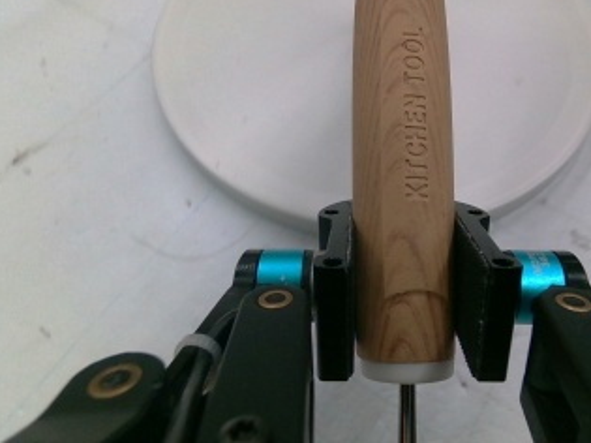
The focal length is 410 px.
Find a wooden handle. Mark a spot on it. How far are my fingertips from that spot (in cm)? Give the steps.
Where the fingertips would meet: pixel (397, 240), depth ≈ 11.2 cm
Wooden handle: pixel (402, 173), depth ≈ 7.8 cm
Forward = object depth − fingertip depth = 7.8 − 11.2 = -3.4 cm
Right of the fingertips ≈ -0.2 cm
Down from the fingertips ≈ -1.5 cm
Distance = √(forward² + right² + down²) = √((-3.4)² + (-0.2)² + (-1.5)²) = 3.7 cm
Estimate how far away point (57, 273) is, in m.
0.15
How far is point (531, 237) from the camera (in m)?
0.16
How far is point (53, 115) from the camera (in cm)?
18.2
